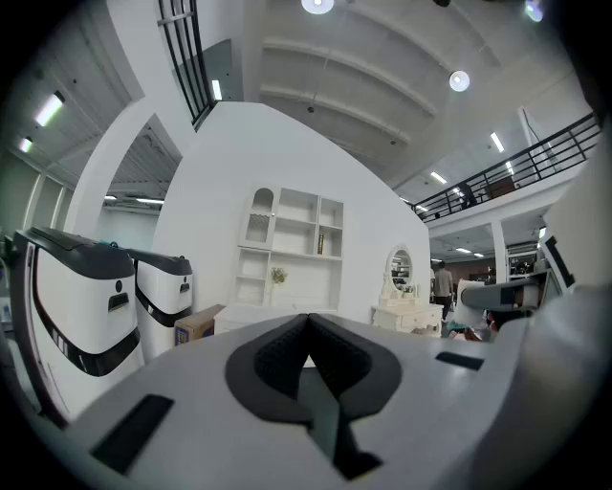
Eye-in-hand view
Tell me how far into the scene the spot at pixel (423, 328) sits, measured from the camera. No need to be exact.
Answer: 5 ft
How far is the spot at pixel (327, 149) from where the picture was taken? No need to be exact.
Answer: 6 ft
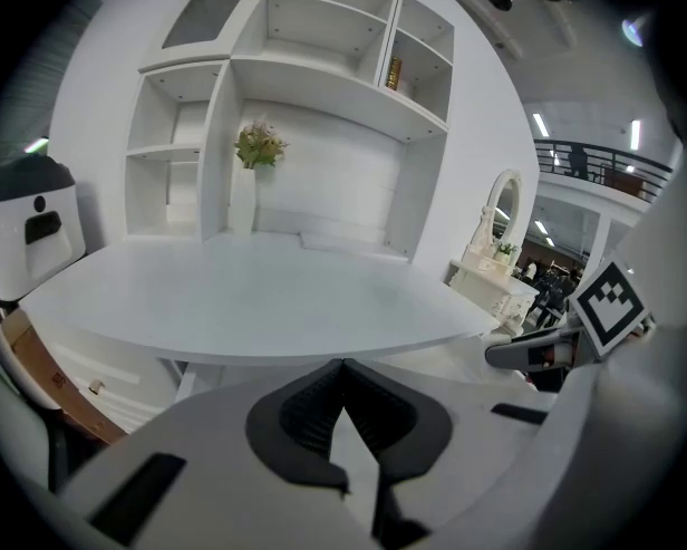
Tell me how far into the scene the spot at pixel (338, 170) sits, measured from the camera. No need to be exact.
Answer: 2 ft
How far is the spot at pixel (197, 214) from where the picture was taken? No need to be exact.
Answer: 1 ft
